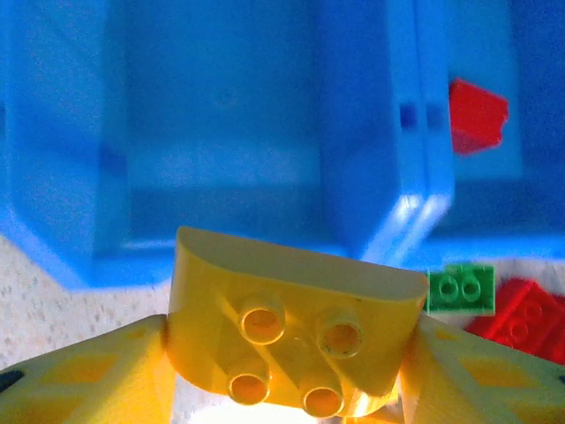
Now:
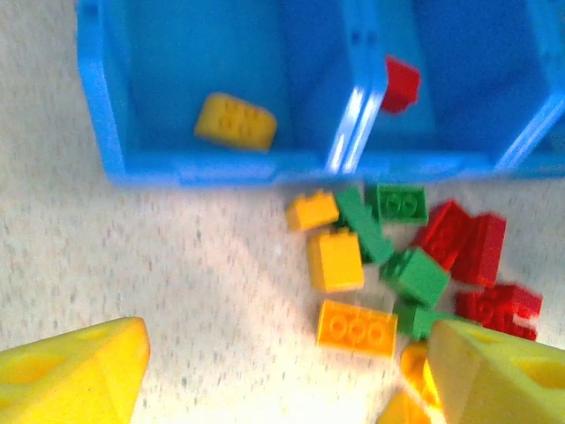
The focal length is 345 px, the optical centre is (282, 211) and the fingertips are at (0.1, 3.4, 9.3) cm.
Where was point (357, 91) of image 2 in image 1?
[409, 199]
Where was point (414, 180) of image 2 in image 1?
[484, 259]
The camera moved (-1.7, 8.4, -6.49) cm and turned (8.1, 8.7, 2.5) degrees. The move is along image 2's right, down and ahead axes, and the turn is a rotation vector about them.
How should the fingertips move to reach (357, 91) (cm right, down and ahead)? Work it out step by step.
Same point in image 1: (409, 199)
Lens distortion: small
Corrected for the turn = (409, 199) rotated by (-8.1, -8.7, -2.5) degrees = (353, 243)
Shift in y = 243 - 91 = 152 px
Pixels from centre = 243 - 211 = 32 px
Depth = (focal length × move down - pixels from centre × move ahead) / shift = (345 × 8.4 - 32 × (-6.49)) / 152 = (2898 - (-207.68)) / 152 = 3105.68 / 152 = 20.4 cm
Right of the camera = (x - centre x) × depth / focal length = (357 - 282) × 20.4 / 345 = 4.4 cm
Down from the camera = (y - centre y) × depth / focal length = (91 - 211) × 20.4 / 345 = -7.1 cm
From the fingertips = (right, down, depth) - fingertips = (4.4, -7.1, 20.4) - (0.1, 3.4, 9.3) = (4.3, -10.5, 11.1) cm
Between the fingers? no
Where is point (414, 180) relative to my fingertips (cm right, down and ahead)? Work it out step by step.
Same point in image 1: (484, 259)
Lens distortion: small
Corrected for the turn = (484, 259) rotated by (-8.1, -8.7, -2.5) degrees = (426, 297)
Shift in y = 297 - 180 = 117 px
Pixels from centre = 297 - 211 = 86 px
Depth = (focal length × move down - pixels from centre × move ahead) / shift = (345 × 8.4 - 86 × (-6.49)) / 117 = (2898 - (-558.14)) / 117 = 3456.14 / 117 = 29.5 cm
Right of the camera = (x - centre x) × depth / focal length = (414 - 282) × 29.5 / 345 = 11.3 cm
Down from the camera = (y - centre y) × depth / focal length = (180 - 211) × 29.5 / 345 = -2.7 cm
From the fingertips = (right, down, depth) - fingertips = (11.3, -2.7, 29.5) - (0.1, 3.4, 9.3) = (11.2, -6.1, 20.2) cm
Between the fingers? no
